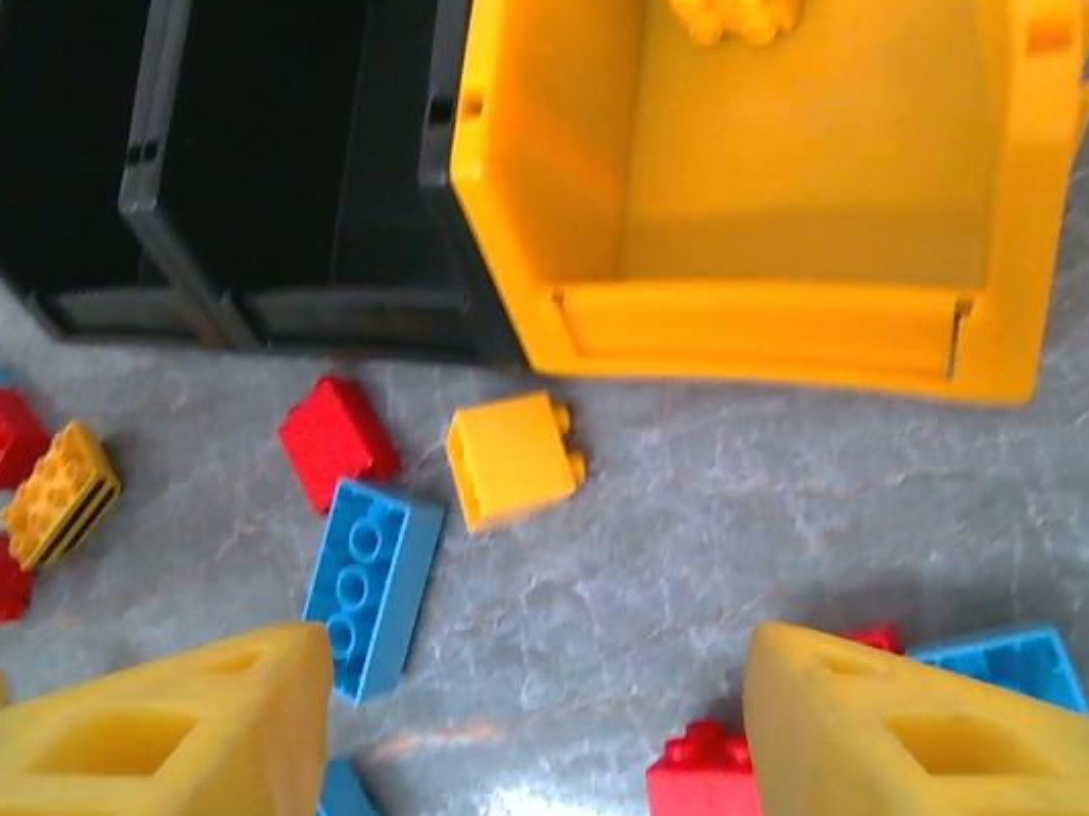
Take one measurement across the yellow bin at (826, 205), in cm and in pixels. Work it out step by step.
Actual span ≈ 12.4 cm
Edges: (457, 102), (1077, 142)
Span in pixels = √((1077 − 457)² + (142 − 102)²) = 621 px
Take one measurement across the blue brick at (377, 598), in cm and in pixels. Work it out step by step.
Actual span ≈ 3.7 cm
Edges: (311, 581), (418, 609)
Span in pixels = √((418 − 311)² + (609 − 581)²) = 111 px
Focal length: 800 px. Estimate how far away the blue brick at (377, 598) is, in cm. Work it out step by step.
Depth = focal length × actual span ÷ span in pixels = 800 × 3.7 ÷ 111 = 26.7 cm
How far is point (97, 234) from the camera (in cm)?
34.9
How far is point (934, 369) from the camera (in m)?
0.172
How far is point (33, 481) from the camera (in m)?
0.357
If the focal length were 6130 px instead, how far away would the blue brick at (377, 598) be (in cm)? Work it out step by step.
Depth = focal length × actual span ÷ span in pixels = 6130 × 3.7 ÷ 111 = 204.3 cm
